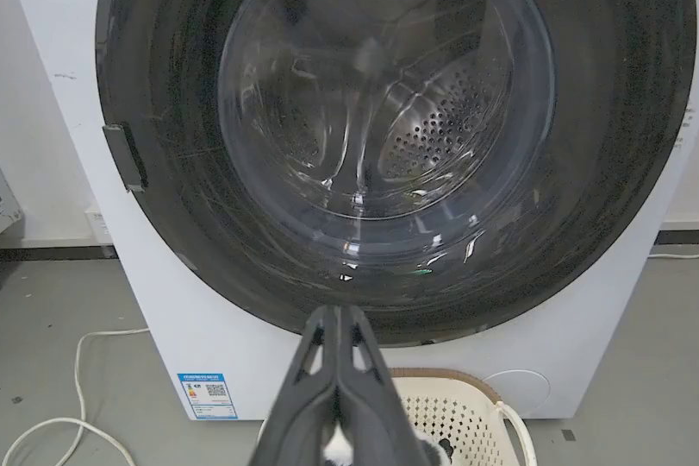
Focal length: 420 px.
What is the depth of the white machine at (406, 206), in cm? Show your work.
Real size: about 59.8 cm
Edges: (101, 206), (667, 206)
Size in pixels = 667 - 101 = 566 px
Distance from the camera = focal length * real size / size in pixels = 420 * 59.8 / 566 = 44.4 cm
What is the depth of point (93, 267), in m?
1.14
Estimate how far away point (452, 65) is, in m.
0.39
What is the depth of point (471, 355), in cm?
56.4
